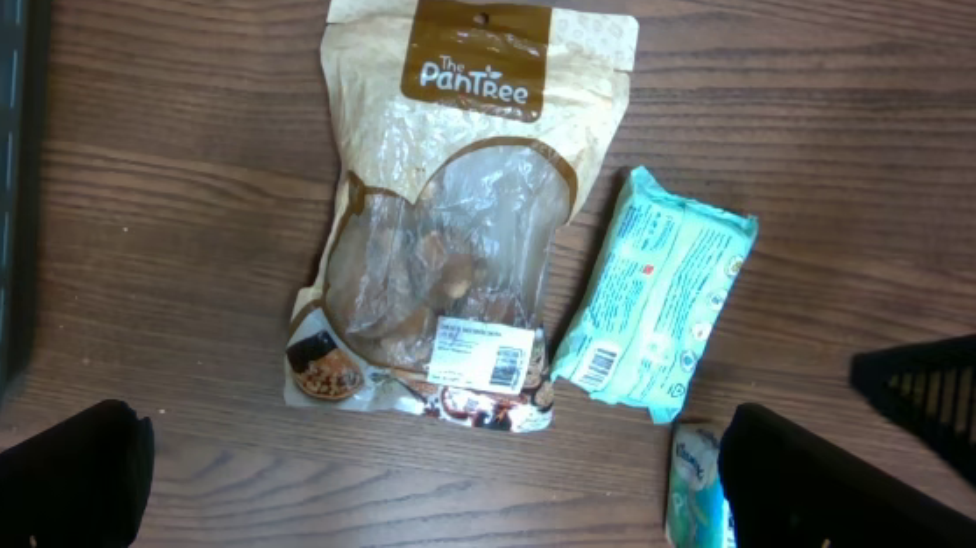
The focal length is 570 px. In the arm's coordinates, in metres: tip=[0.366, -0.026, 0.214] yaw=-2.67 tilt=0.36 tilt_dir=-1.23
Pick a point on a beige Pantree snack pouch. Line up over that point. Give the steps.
Beige Pantree snack pouch: pixel (479, 90)
Where the gripper would land: (397, 261)
Error right in the image ≈ 0.040 m
Error up in the image ≈ 0.085 m
Image right, in the arm's axes = (cos(yaw), sin(yaw)) = (cos(-2.67), sin(-2.67)) = (-0.891, -0.454)
Image up, in the arm's axes = (-sin(yaw), cos(yaw)) = (0.454, -0.891)
Move = error right * image right + error up * image up = 0.040 * (-0.891, -0.454) + 0.085 * (0.454, -0.891) = (0.003, -0.094) m
New position = tip + move = (0.366, -0.026) + (0.003, -0.094) = (0.369, -0.120) m
Distance to move = sqrt(0.003^2 + (-0.094)^2) = 0.094 m
Lined up already (within 0.02 m)? 0.094 >= 0.02, so no
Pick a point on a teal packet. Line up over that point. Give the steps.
Teal packet: pixel (678, 242)
Where the gripper would land: (397, 261)
Error right in the image ≈ 0.145 m
Error up in the image ≈ 0.010 m
Image right, in the arm's axes = (cos(yaw), sin(yaw)) = (cos(-2.67), sin(-2.67)) = (-0.891, -0.454)
Image up, in the arm's axes = (-sin(yaw), cos(yaw)) = (0.454, -0.891)
Move = error right * image right + error up * image up = 0.145 * (-0.891, -0.454) + 0.010 * (0.454, -0.891) = (-0.125, -0.075) m
New position = tip + move = (0.366, -0.026) + (-0.125, -0.075) = (0.241, -0.101) m
Distance to move = sqrt((-0.125)^2 + (-0.075)^2) = 0.146 m
Lined up already (within 0.02 m)? 0.146 >= 0.02, so no
